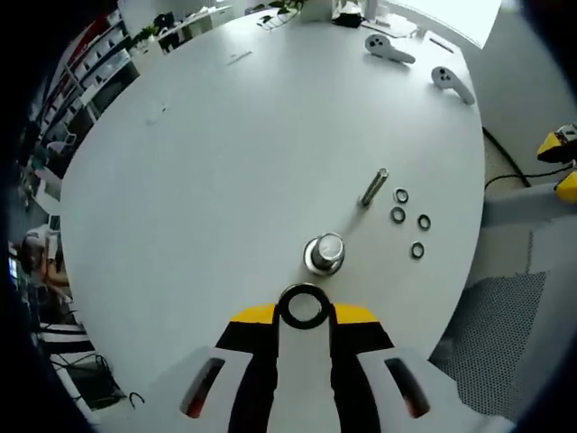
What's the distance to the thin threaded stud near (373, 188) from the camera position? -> 164 mm.
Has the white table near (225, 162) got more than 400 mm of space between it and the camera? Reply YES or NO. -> NO.
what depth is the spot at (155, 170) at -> 230 mm.
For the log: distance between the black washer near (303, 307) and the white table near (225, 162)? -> 193 mm.
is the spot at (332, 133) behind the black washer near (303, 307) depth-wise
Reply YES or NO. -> YES.
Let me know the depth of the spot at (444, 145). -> 230 mm.
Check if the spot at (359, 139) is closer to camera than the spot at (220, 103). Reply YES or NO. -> YES.
